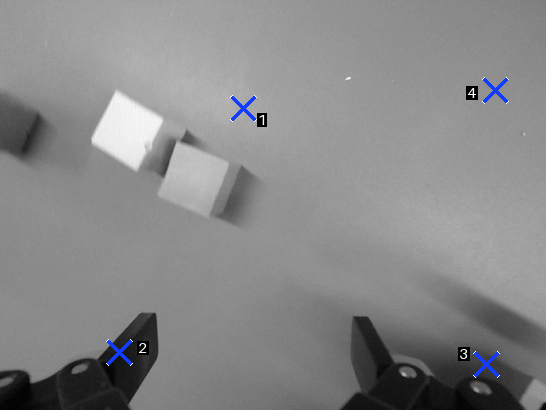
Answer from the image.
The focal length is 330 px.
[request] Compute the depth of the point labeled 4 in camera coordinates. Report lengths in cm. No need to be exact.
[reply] Somewhere near 35 cm.
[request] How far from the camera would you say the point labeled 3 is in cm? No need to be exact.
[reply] That's 38 cm.
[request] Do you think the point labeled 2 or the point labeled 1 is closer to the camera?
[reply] the point labeled 2
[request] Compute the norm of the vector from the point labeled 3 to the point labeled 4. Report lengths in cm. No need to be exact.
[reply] roughly 31 cm
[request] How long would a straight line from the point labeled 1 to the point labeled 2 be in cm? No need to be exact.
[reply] Close to 32 cm.
